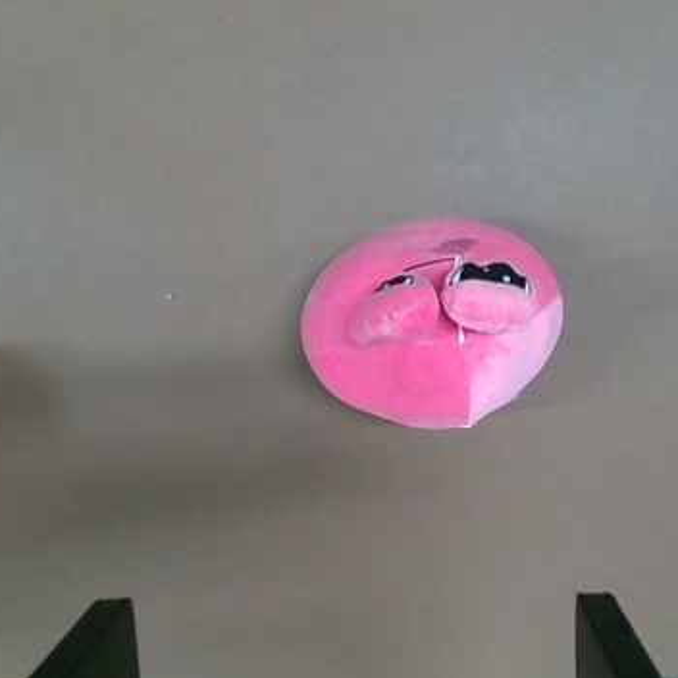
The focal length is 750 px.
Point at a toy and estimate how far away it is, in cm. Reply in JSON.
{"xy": [430, 320], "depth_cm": 43.3}
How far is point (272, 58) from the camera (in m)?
0.593
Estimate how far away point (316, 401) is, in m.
0.635
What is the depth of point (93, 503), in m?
0.651
